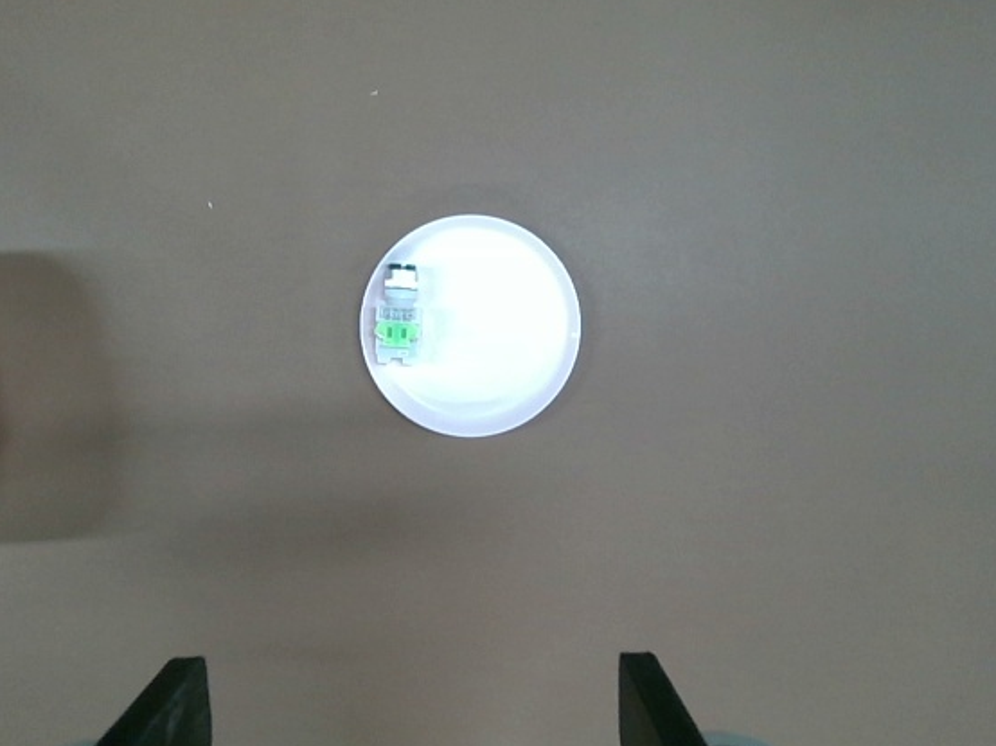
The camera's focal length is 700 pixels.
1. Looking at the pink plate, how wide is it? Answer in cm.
18.4 centimeters.
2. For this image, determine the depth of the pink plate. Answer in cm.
59.1 centimeters.
